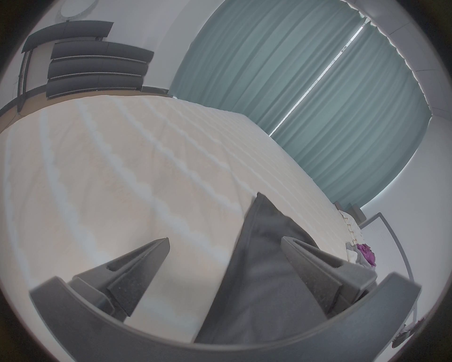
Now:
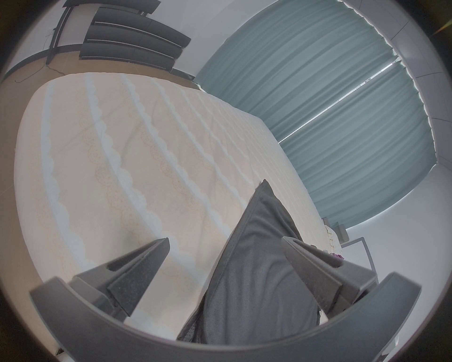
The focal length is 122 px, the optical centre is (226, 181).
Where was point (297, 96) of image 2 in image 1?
[277, 82]
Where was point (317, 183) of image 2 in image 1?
[320, 168]
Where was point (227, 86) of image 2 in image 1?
[203, 90]
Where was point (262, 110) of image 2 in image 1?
[244, 106]
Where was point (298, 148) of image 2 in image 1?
[291, 136]
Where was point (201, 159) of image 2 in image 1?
[126, 198]
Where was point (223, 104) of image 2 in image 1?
[190, 104]
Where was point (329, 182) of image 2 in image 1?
[332, 164]
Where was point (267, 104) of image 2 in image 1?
[247, 99]
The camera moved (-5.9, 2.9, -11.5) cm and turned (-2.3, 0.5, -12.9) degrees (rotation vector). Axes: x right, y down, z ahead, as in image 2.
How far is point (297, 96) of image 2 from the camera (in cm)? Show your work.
Match in image 1: (277, 82)
Lens distortion: too large to triangulate
Estimated depth ≈ 110.5 cm
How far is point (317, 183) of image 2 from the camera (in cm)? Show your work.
Match in image 1: (320, 168)
Lens distortion: too large to triangulate
Estimated depth ≈ 134.9 cm
